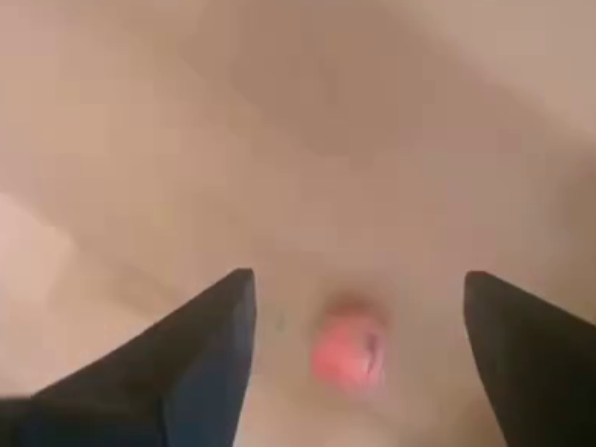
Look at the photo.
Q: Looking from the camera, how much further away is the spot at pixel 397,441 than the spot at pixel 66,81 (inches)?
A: 1.8 inches
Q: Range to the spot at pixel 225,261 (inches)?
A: 7.9 inches
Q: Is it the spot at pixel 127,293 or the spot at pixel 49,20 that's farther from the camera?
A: the spot at pixel 127,293
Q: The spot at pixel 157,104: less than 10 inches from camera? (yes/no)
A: yes
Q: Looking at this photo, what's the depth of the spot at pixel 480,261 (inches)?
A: 7.2 inches
